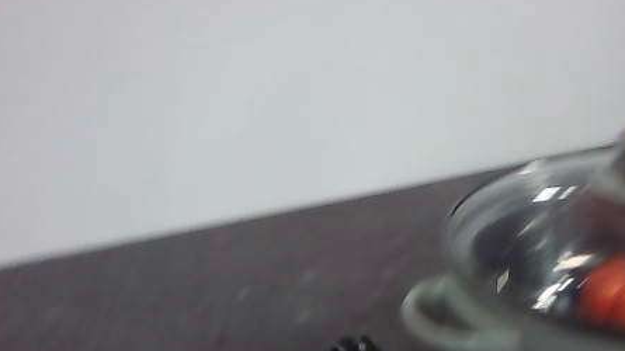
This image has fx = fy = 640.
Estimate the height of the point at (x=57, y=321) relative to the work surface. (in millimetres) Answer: 0 millimeters
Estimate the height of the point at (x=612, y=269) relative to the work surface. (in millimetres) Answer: 104 millimeters
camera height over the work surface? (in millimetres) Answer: 305 millimeters
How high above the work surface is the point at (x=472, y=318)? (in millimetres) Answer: 121 millimeters
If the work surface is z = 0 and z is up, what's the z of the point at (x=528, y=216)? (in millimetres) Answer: 121 millimeters
